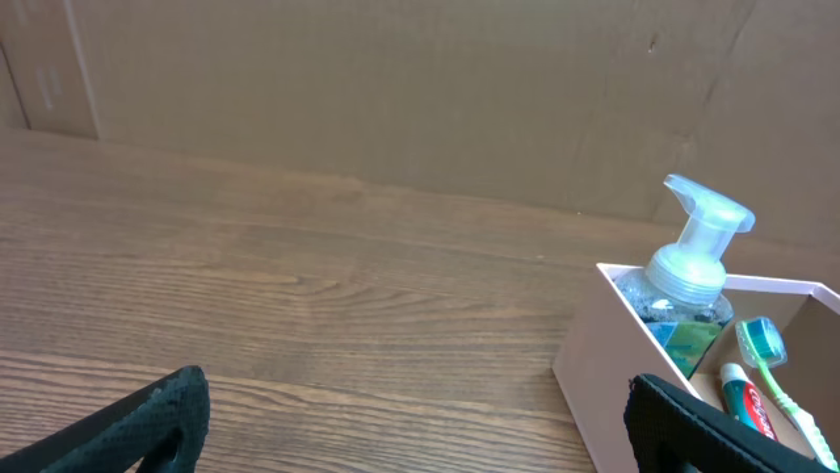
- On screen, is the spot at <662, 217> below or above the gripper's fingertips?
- Above.
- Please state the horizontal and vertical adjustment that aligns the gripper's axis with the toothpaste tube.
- 24.2 cm to the right / 17.4 cm down.
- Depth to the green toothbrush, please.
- 30.6 cm.
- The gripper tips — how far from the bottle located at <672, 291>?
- 22.5 cm.
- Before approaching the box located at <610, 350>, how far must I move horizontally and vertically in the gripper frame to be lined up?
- 12.0 cm to the right / 11.0 cm down.
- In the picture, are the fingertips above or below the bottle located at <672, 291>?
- Below.
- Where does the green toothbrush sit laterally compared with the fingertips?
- 24.8 cm to the right.
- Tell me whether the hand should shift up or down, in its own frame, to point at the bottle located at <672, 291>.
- Down.
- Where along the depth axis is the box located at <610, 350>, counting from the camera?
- 26.9 cm.
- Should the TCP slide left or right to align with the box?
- Right.
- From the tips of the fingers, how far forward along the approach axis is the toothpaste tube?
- 16.3 cm.
